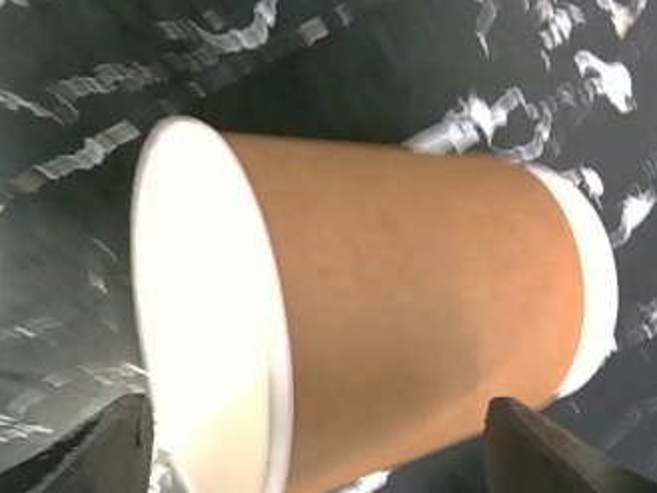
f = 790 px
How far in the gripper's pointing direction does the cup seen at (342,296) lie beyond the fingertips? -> approx. 0.009 m
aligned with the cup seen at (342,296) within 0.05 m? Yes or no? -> yes
